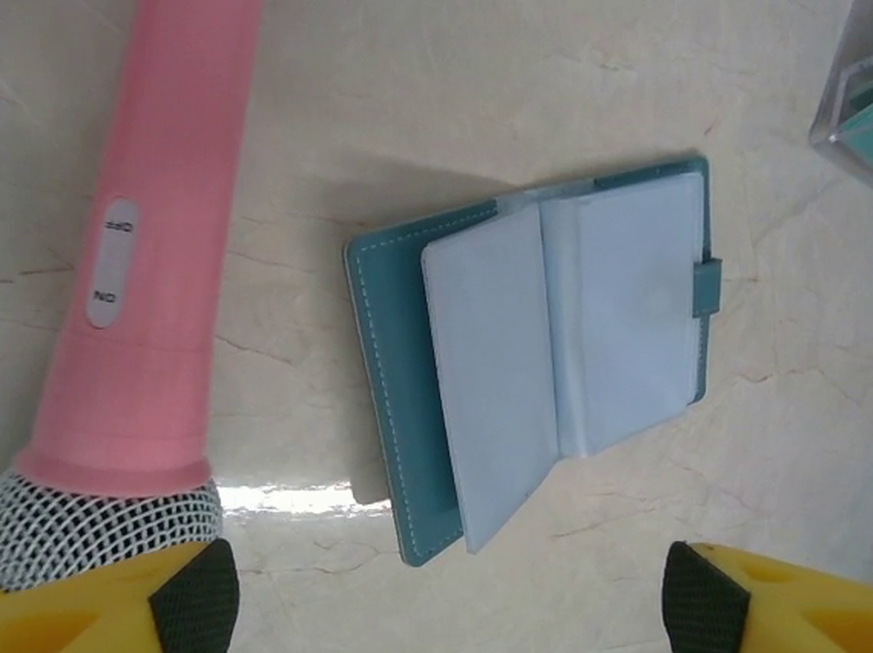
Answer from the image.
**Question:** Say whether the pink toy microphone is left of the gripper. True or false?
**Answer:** true

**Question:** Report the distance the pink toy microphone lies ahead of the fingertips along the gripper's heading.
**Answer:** 2.8 centimetres

